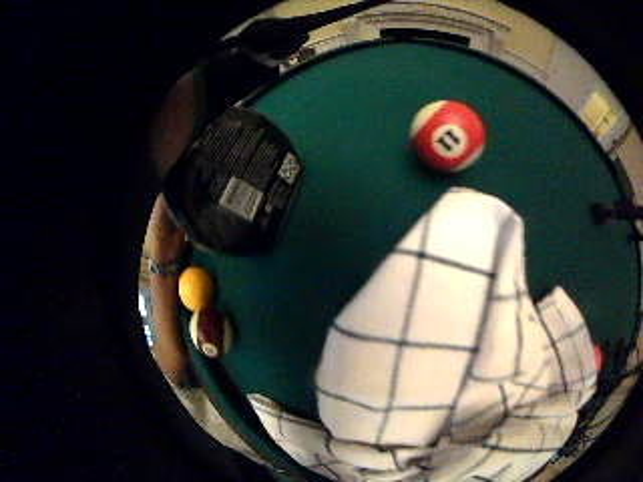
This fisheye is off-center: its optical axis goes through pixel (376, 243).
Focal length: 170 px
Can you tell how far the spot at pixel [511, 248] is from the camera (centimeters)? 8.7
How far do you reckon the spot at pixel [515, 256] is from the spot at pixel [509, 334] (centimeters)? 5.3
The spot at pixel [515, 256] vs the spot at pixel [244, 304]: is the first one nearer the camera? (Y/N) Y.
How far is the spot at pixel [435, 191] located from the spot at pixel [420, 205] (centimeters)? 1.9
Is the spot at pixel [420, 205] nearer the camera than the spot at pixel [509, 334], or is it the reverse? spot at pixel [509, 334]
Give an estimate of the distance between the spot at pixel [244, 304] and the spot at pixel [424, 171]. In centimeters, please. 21.5
